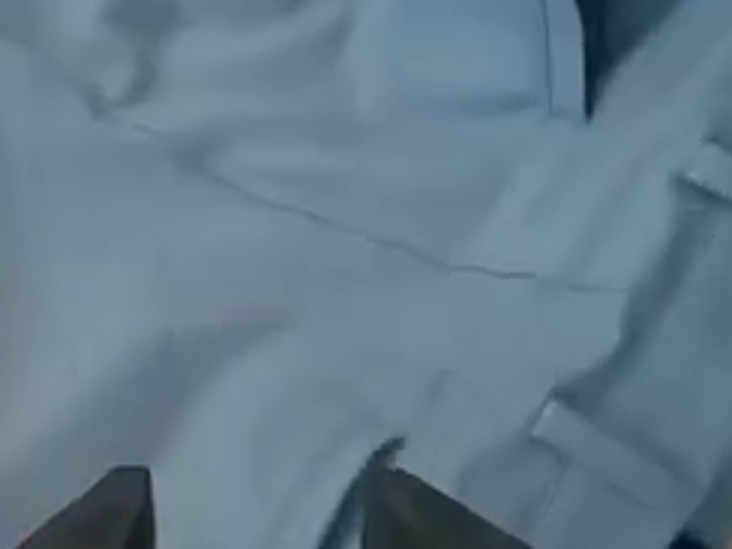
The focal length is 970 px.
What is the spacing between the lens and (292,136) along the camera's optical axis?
15.43 inches

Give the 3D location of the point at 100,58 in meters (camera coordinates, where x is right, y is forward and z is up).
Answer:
(-0.113, 0.406, 0.092)

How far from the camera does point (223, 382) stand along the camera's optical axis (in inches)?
13.45

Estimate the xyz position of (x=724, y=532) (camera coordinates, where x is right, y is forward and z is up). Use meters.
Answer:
(0.121, 0.356, -0.090)

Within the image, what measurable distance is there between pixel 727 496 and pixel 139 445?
0.21 m

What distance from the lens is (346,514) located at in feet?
1.00

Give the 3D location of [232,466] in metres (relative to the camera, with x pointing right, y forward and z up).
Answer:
(-0.045, 0.323, -0.065)

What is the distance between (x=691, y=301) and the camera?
0.946ft

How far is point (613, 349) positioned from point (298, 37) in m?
0.20

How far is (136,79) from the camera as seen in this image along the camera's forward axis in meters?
0.40

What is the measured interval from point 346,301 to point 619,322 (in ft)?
0.34

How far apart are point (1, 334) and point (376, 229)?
14.6 centimetres

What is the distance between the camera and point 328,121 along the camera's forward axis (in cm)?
39.2

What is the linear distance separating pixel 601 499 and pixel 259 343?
12.9cm

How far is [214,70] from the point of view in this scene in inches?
16.10

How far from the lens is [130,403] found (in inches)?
13.24

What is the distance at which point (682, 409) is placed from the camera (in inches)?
11.20

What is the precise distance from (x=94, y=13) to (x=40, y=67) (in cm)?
3.4
